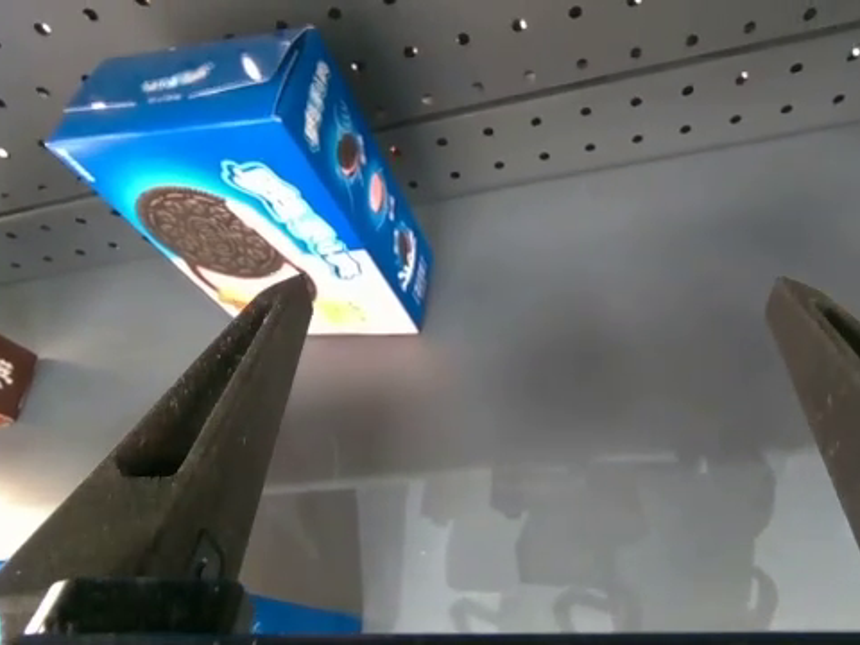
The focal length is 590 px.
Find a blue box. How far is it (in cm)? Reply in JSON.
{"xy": [212, 133], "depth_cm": 18.6}
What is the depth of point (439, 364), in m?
0.285
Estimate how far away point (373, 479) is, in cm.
26.2
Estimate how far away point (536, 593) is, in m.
0.225
